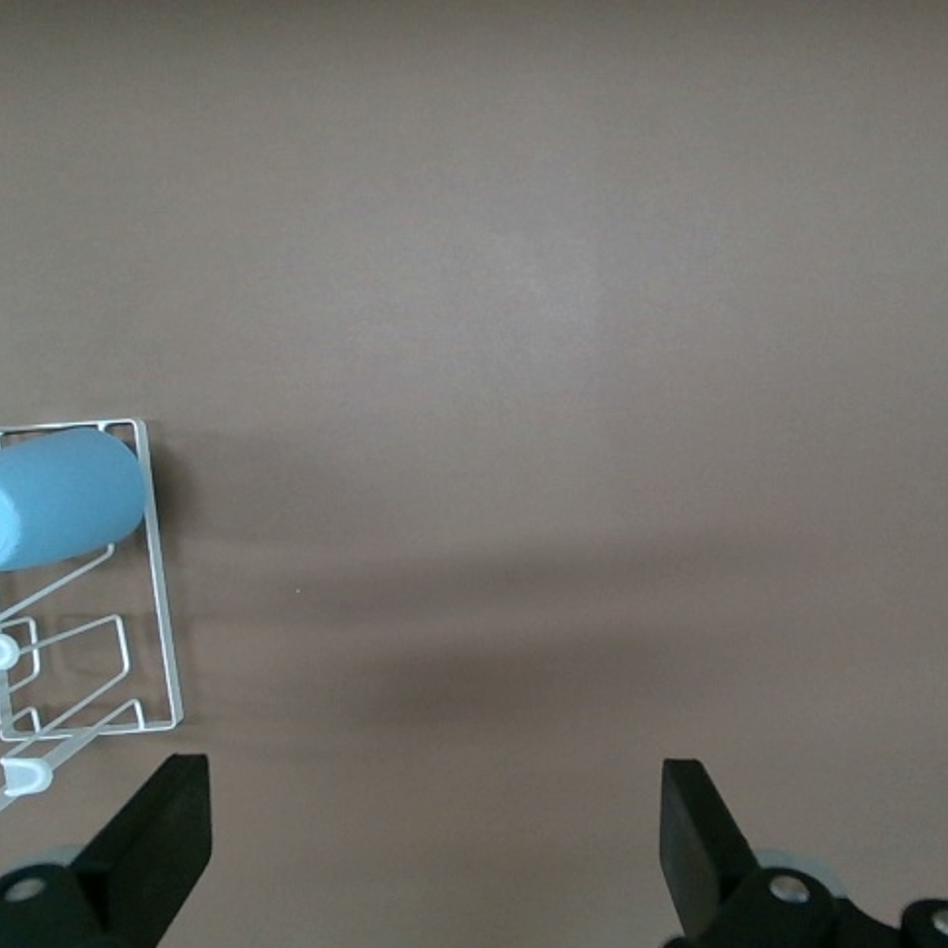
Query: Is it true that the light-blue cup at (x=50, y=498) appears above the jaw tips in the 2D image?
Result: Yes.
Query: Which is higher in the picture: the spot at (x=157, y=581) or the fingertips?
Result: The spot at (x=157, y=581) is higher in the picture.
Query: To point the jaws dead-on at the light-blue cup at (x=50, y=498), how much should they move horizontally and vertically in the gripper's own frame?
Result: Go 23.4 centimetres left and 3.0 centimetres up.
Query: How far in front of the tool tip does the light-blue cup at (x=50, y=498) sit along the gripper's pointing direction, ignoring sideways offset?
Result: 26.3 centimetres in the pointing direction.
